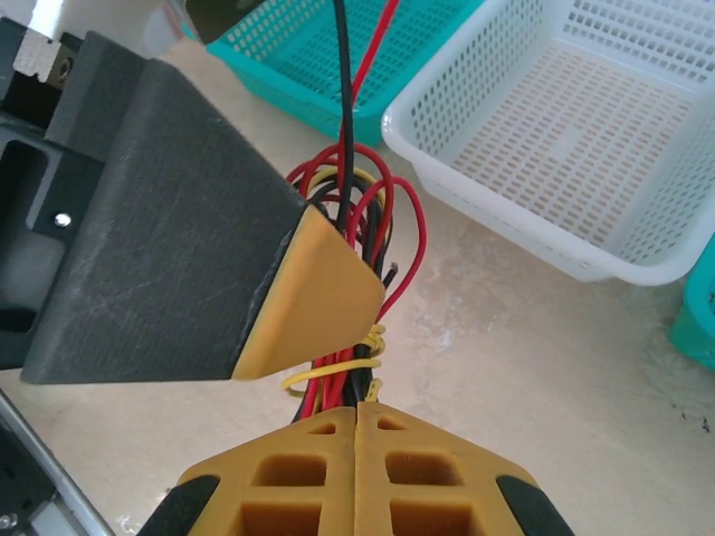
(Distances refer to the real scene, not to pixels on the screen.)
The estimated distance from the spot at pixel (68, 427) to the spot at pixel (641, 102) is 0.679 m.
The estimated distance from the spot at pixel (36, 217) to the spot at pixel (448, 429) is 0.360 m.
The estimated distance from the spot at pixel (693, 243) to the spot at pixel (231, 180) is 0.352 m.
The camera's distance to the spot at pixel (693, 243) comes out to 0.310 m.
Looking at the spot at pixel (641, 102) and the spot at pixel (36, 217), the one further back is the spot at pixel (641, 102).
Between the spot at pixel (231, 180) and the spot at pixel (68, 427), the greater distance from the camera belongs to the spot at pixel (68, 427).
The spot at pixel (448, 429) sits 0.374 m from the camera.
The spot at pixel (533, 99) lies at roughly 0.502 m from the camera.
